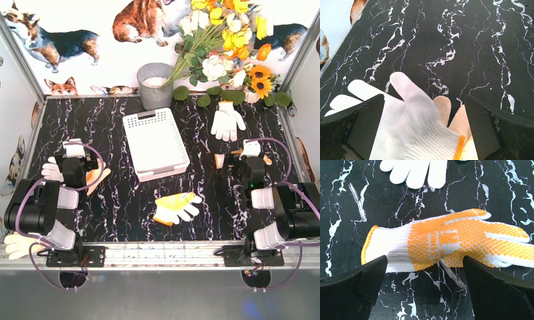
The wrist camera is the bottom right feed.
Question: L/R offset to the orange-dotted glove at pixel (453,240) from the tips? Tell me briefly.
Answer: 31 millimeters to the right, more or less.

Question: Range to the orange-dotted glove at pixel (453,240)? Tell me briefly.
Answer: Roughly 140 millimeters.

